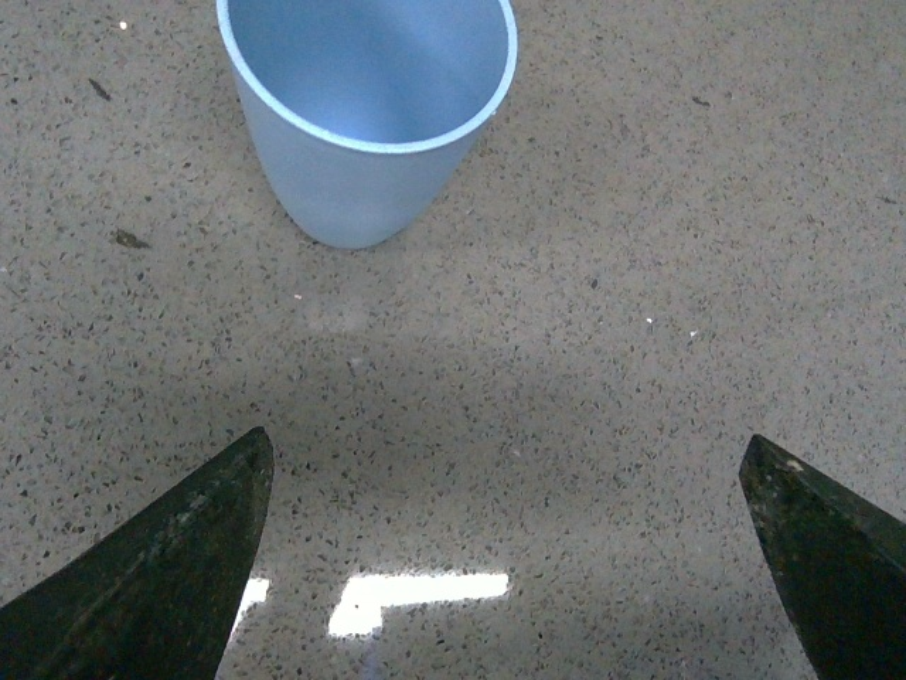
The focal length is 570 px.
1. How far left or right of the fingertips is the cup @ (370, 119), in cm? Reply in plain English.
4.4 centimeters to the left, more or less.
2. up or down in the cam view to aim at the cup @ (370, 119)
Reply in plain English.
Up, in the camera frame.
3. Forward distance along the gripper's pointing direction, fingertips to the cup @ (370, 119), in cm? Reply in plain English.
That'd be 17.2 centimeters.
